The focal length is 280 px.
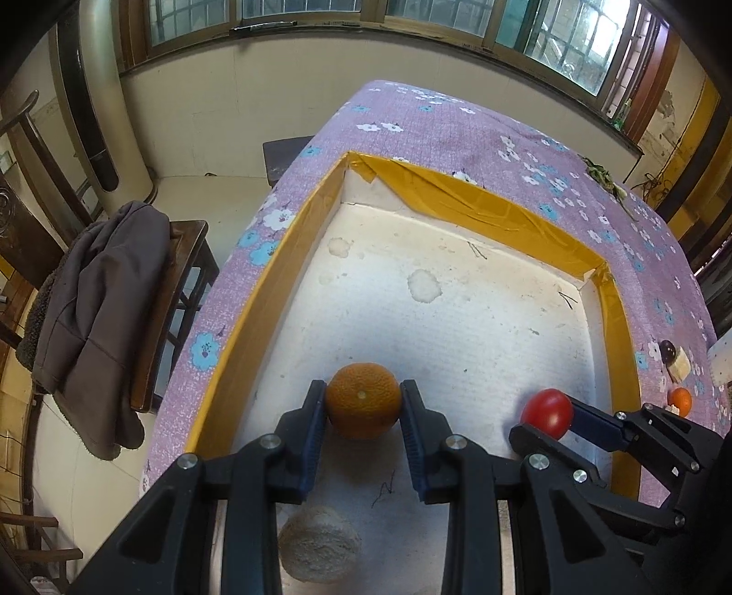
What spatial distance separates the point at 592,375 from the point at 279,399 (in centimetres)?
21.6

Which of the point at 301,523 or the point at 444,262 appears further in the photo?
the point at 444,262

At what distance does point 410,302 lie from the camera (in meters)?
0.16

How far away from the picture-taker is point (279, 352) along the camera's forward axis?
0.13m

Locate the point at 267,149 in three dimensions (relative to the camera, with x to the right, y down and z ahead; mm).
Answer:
(-289, -509, 722)

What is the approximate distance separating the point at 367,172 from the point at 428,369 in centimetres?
12.9

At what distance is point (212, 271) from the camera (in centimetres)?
63.6

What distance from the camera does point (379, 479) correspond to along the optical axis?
0.11 meters

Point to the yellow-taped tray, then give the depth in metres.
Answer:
(481, 206), 0.173 metres

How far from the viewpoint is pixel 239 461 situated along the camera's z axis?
2.66 inches

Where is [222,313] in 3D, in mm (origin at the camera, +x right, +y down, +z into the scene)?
(-79, -1, 146)

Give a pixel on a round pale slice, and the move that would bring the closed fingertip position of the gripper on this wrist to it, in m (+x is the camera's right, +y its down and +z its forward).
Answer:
(318, 545), offset (-0.014, 0.044, -0.059)

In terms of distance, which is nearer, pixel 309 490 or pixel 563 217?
pixel 309 490

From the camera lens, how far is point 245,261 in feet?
0.54

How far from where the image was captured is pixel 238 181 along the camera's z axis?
135.5 centimetres

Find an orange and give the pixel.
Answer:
[364, 399]

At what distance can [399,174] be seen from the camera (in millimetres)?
167

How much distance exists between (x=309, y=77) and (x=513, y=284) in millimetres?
1214

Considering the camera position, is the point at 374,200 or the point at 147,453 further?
the point at 374,200

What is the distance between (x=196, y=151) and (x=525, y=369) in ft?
5.75
